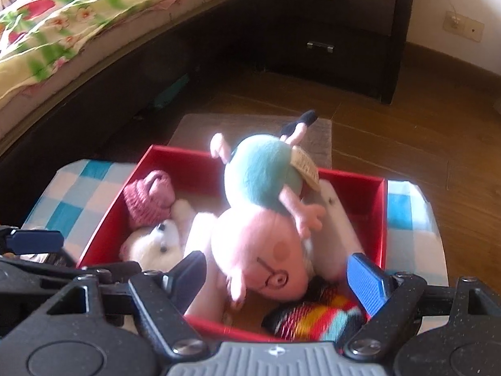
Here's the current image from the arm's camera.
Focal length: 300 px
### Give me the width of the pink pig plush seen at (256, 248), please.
0.073m

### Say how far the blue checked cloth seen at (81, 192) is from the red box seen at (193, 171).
0.199m

